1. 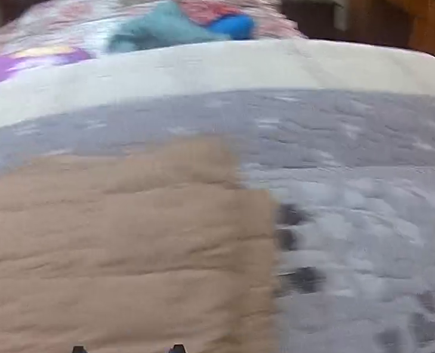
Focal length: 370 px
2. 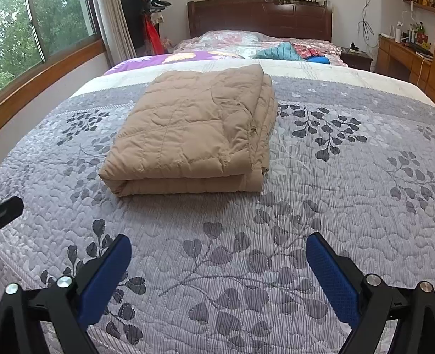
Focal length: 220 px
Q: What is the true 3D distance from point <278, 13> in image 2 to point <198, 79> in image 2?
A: 245 centimetres.
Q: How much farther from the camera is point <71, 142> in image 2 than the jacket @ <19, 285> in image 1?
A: 23 centimetres.
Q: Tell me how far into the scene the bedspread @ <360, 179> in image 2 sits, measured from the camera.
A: 27 centimetres.
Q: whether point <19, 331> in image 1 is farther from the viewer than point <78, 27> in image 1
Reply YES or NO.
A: NO.
